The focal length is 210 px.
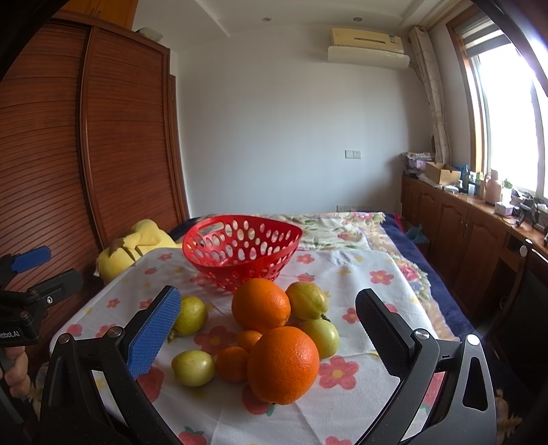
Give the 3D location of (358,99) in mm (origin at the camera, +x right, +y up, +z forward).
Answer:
(912, 1306, 1729)

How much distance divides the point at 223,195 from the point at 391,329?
2.41 m

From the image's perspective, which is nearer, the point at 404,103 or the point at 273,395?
the point at 273,395

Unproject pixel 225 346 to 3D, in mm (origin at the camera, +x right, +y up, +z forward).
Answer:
(-63, -172, 265)

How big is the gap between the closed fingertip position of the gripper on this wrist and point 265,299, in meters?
0.15

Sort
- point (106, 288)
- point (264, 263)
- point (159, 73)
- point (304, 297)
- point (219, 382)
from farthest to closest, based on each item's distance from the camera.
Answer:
point (159, 73) > point (106, 288) > point (264, 263) > point (304, 297) > point (219, 382)

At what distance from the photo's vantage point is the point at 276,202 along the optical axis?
230.1cm

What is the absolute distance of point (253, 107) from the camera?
76.55 inches

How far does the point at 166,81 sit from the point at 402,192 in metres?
2.42

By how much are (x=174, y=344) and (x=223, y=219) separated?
31.4 centimetres

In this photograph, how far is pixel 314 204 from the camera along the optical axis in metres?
2.24

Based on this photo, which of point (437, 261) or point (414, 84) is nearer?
point (437, 261)

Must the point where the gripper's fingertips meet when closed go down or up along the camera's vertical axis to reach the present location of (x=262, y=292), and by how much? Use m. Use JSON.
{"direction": "down", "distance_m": 0.050}

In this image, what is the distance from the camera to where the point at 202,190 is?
7.852 ft

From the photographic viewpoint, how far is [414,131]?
1.71m

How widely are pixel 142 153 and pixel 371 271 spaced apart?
1.25 m

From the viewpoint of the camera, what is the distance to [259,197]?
2.31 m

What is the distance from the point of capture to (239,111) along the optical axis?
1981 millimetres

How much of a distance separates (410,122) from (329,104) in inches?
36.80

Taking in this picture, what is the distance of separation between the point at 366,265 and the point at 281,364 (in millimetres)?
338

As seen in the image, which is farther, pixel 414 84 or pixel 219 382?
pixel 414 84

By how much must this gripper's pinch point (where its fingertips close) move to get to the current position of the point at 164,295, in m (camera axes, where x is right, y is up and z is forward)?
(-0.053, 0.002, -0.037)

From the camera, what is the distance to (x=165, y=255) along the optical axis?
541mm

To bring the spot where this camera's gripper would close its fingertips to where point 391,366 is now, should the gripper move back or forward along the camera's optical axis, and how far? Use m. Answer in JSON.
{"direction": "back", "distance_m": 0.069}

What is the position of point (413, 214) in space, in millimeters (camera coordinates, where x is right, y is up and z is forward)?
(1425, 122, 1723)

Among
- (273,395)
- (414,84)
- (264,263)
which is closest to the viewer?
(273,395)

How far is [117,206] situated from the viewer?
866 millimetres
